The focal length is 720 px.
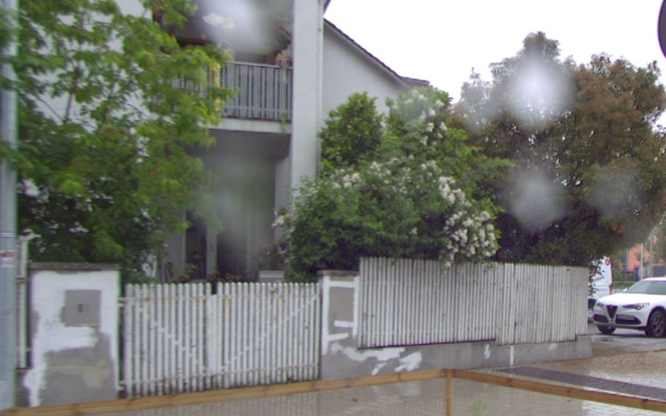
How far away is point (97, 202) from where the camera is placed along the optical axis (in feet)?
28.8

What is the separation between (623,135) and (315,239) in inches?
210

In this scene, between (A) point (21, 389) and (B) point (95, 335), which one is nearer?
(A) point (21, 389)

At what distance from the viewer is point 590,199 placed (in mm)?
11605

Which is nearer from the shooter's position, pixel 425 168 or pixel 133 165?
pixel 133 165

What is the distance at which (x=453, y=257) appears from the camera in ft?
33.2

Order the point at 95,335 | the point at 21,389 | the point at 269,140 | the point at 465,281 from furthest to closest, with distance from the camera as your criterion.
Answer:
1. the point at 269,140
2. the point at 465,281
3. the point at 95,335
4. the point at 21,389

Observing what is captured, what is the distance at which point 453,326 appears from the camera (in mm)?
10640

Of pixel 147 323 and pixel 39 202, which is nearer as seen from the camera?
pixel 147 323

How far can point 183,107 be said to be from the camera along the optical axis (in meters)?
7.16

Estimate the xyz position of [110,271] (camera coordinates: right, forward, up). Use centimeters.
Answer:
(-225, 767, -64)

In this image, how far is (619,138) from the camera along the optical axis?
11.2m

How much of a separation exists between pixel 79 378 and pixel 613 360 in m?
8.55

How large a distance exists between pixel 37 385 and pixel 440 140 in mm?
6610

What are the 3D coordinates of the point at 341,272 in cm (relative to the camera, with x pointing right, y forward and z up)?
(12, 938, -80)

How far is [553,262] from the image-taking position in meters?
12.2

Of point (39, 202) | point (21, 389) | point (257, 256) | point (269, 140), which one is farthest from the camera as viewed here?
point (257, 256)

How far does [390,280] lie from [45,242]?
431cm

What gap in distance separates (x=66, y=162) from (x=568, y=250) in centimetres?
842

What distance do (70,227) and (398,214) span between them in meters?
4.07

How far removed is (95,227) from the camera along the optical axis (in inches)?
318

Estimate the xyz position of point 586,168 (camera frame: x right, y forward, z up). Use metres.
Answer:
(4.19, 11.71, 0.64)

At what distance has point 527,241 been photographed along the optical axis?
13618mm
